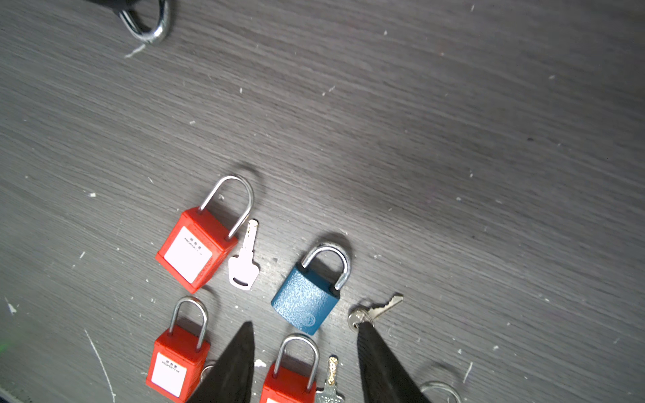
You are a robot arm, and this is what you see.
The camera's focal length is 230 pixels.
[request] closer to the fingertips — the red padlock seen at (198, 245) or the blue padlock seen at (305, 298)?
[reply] the blue padlock
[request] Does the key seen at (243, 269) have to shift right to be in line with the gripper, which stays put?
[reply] yes
